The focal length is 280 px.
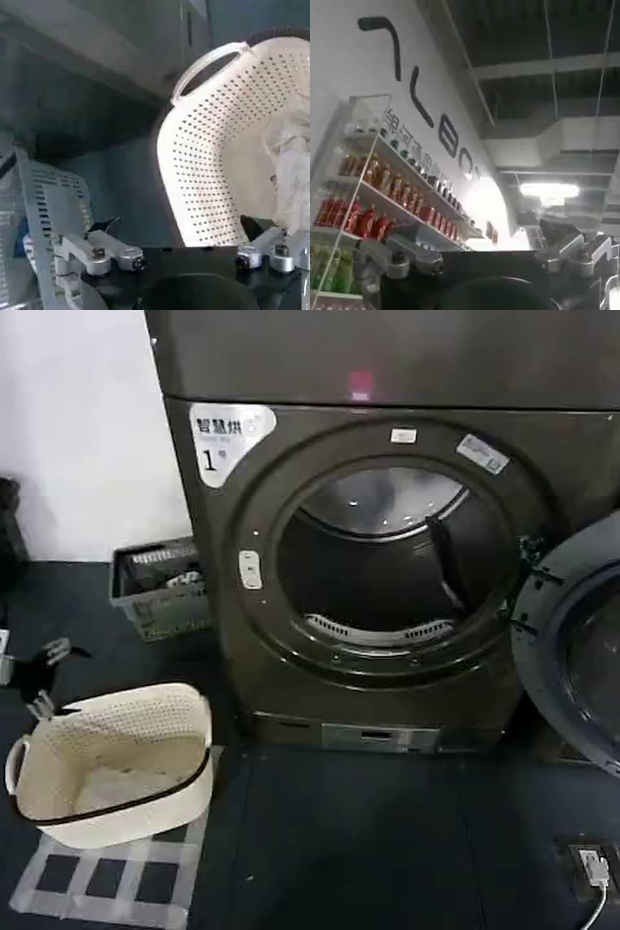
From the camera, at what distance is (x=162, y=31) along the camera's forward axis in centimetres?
48.0

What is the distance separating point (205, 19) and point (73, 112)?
0.364 meters

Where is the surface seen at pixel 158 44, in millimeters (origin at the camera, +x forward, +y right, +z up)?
(467, 7, 185)

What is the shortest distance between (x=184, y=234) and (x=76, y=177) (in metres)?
0.483

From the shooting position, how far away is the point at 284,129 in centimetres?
48.5

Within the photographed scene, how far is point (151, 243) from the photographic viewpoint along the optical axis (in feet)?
2.182

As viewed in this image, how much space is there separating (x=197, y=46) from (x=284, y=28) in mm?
272

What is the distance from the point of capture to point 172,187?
0.438m

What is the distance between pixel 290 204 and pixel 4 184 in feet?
2.300

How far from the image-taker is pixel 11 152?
0.698 m

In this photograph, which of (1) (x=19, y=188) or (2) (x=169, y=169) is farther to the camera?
(1) (x=19, y=188)

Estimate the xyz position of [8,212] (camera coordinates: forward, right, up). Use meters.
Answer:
(0.775, -0.399, -0.157)

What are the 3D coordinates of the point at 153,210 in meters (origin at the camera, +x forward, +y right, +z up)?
(0.677, -0.002, -0.134)

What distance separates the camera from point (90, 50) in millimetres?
369

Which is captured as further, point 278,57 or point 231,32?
point 231,32

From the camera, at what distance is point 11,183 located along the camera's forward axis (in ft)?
2.496

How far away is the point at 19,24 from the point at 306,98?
0.427m

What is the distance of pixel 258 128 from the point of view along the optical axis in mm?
522

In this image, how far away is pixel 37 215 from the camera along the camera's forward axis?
602 mm

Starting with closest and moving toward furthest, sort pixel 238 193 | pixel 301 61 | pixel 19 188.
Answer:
pixel 301 61 → pixel 238 193 → pixel 19 188

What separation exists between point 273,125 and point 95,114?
1.126ft

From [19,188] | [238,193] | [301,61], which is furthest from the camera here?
[19,188]

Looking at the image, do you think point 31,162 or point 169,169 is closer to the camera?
point 169,169
